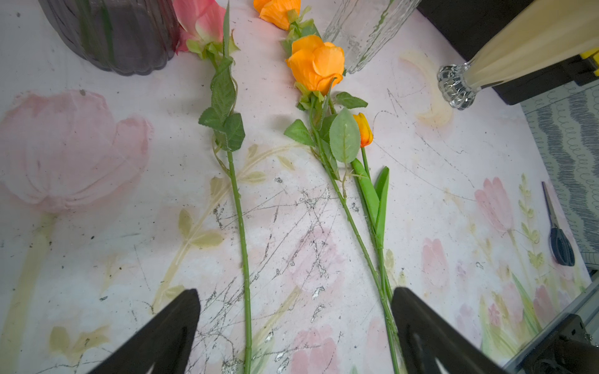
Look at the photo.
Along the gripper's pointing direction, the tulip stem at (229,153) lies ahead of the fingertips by 155 millimetres.
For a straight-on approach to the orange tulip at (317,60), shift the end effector 25 millimetres to the right and 96 millimetres up.
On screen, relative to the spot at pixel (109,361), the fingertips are higher.
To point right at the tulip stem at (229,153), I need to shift 71 millimetres to the left and 11 millimetres up.
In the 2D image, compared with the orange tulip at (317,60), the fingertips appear lower.
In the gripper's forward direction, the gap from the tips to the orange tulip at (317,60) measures 212 millimetres.
